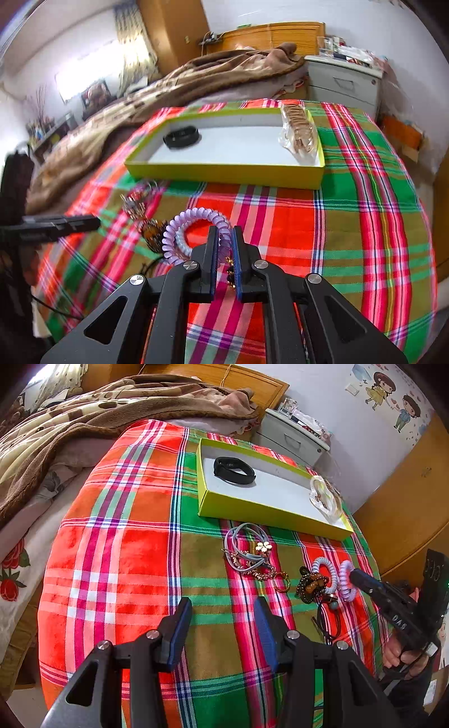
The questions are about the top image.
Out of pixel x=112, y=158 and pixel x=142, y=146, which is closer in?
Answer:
Pixel x=142, y=146 is nearer.
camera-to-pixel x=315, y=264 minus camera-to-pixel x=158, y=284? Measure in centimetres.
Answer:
About 5.3 centimeters further away.
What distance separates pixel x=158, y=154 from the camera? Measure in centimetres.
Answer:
Maybe 28.7 centimeters.
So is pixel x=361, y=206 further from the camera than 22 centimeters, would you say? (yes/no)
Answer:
no
